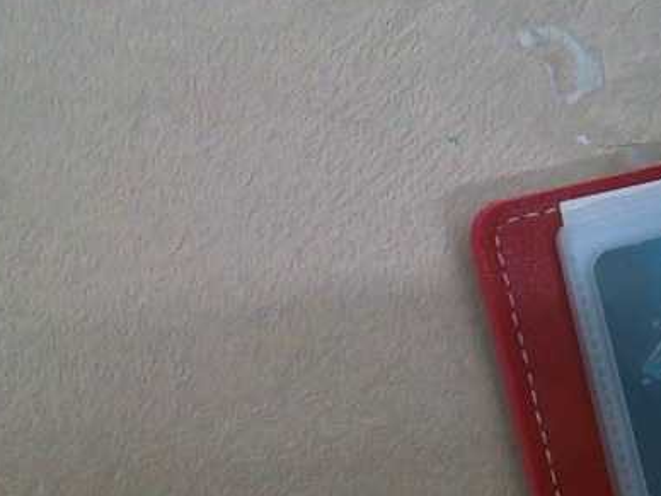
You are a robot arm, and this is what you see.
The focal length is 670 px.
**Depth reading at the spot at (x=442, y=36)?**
110 mm

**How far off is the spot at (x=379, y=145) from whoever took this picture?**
106 mm

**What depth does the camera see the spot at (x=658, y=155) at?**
109 mm

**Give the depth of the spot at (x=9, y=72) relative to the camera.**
104 mm

